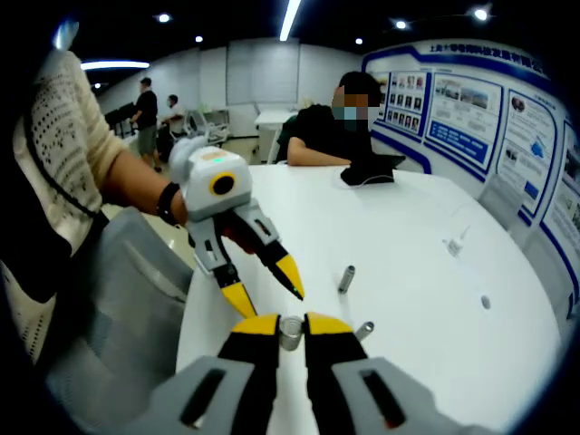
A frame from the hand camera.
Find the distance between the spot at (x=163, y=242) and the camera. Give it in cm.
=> 26 centimetres
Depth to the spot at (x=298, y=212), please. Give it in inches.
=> 18 inches
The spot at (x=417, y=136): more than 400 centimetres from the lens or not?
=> Nope
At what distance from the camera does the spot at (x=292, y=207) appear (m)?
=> 0.48 metres
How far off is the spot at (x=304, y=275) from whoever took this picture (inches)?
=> 12 inches
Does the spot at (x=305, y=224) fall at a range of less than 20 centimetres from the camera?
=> Nope
